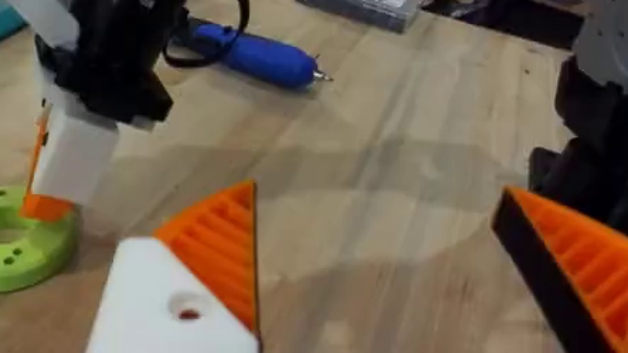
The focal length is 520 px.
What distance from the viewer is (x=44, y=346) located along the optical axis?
0.288 meters

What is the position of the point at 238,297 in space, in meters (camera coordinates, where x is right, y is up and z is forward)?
(-0.022, -0.035, 0.147)

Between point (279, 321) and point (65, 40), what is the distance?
0.217 m

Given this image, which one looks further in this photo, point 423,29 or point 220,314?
point 423,29

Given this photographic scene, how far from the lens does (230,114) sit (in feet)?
1.769

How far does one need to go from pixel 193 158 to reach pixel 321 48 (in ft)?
1.078

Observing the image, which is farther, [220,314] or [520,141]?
[520,141]

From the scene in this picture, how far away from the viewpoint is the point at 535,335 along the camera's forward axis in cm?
38.6

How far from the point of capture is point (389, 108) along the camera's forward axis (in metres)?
0.624

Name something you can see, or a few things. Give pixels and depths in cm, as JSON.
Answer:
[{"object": "holder", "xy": [43, 254], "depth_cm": 31.7}]

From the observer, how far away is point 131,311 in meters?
0.133

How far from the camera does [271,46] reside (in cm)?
59.2

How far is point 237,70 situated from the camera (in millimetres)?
619

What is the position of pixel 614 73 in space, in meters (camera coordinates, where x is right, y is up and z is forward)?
(0.216, 0.075, 0.401)

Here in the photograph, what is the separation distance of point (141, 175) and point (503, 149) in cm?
39.7

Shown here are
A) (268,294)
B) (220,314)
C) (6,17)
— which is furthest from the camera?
(6,17)

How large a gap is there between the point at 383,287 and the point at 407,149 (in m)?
0.206

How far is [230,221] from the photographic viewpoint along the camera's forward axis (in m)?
0.170
